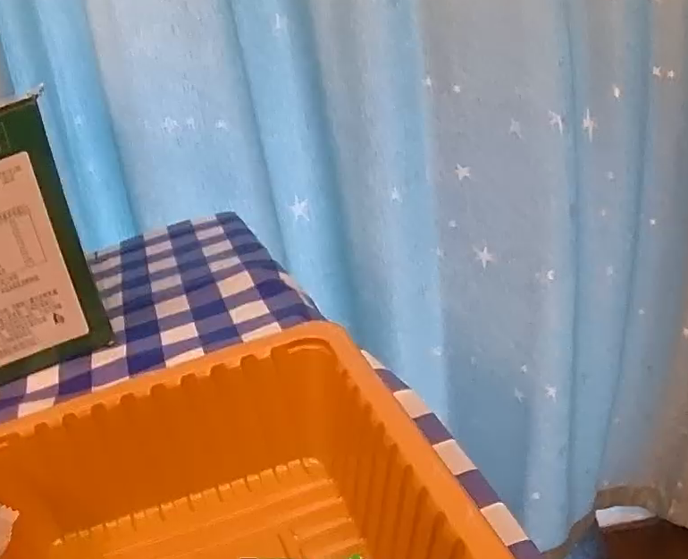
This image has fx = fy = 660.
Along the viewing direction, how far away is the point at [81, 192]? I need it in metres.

Estimated at 0.76 m.

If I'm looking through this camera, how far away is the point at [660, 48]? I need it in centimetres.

I'd estimate 75 cm.

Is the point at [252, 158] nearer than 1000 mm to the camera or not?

Yes

